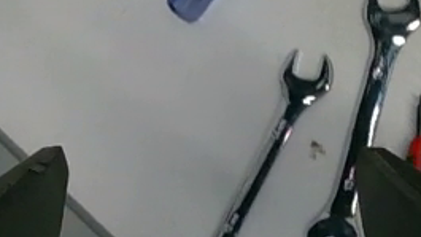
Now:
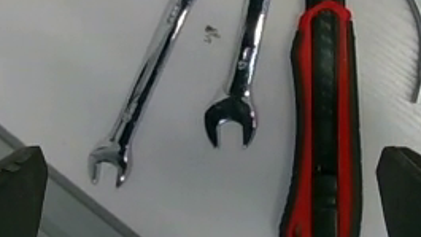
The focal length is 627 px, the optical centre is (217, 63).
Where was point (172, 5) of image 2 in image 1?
[278, 118]
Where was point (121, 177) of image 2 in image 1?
out of view
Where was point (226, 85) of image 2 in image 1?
[329, 203]
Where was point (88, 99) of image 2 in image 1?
[188, 205]
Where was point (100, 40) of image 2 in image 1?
[204, 147]
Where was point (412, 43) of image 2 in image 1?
out of view
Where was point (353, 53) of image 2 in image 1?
out of view
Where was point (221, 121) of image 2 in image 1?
out of view
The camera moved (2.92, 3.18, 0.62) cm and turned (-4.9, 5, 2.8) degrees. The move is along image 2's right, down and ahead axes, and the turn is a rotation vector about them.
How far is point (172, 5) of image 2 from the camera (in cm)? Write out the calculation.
Same point in image 1: (278, 118)
Lens distortion: small
With the camera's turn undone = (278, 118) rotated by (4.9, -5, -2.8) degrees = (224, 62)
Disparity in y = 62 - 5 = 57 px
Pixels from centre = 62 - 63 = -1 px
Depth = (focal length * move down - pixels from centre * move ahead) / disparity = (627 * 3.18 - (-1) * 0.62) / 57 = (1993.86 - (-0.62)) / 57 = 1994.48 / 57 = 35.0 cm
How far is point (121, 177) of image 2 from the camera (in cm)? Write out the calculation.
Same point in image 1: out of view, so can't triangulate
Depth: about 34.8 cm
